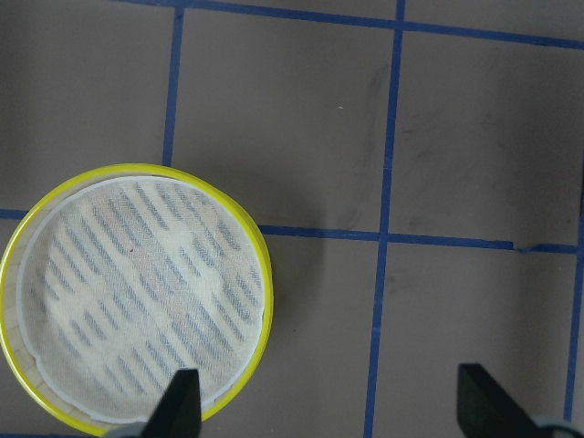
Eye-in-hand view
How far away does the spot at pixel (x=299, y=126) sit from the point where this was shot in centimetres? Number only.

46.8

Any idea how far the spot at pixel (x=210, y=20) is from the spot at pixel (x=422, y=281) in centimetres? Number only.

37.3

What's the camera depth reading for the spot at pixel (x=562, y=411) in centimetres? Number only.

49.4

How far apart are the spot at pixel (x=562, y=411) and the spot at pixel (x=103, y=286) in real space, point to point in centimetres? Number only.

52.6

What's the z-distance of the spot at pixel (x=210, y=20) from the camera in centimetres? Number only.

46.0

